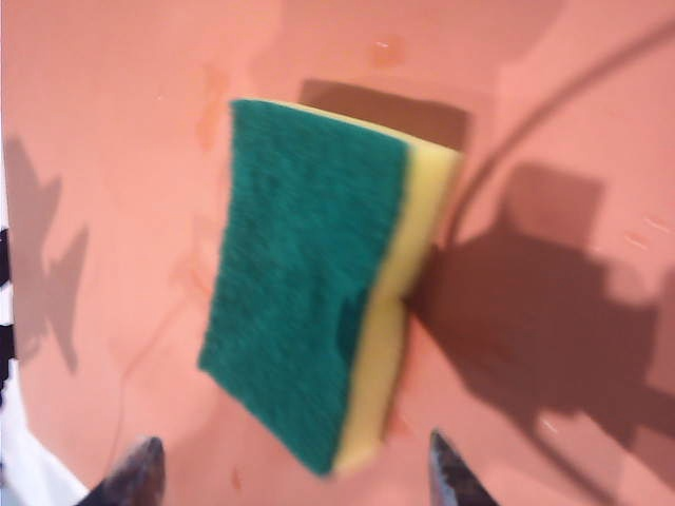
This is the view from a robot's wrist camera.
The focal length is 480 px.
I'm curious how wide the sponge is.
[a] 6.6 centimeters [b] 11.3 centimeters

a

